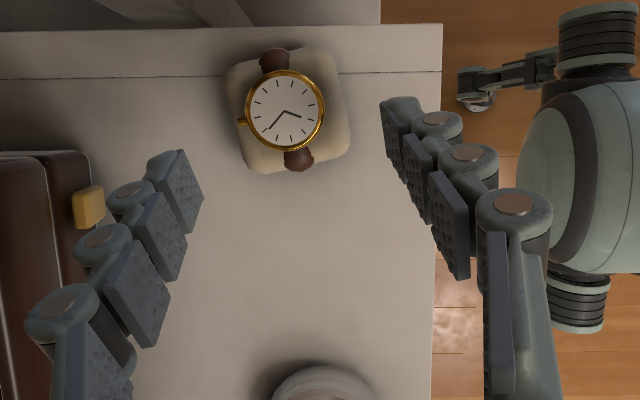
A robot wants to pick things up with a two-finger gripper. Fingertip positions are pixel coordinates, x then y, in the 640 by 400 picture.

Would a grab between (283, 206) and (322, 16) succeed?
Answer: Yes

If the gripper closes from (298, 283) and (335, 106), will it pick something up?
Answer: No

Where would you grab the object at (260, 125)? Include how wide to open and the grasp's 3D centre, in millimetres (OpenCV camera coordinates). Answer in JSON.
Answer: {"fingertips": [[214, 126], [365, 95]], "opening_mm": 72, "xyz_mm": [-14, -41, 202]}

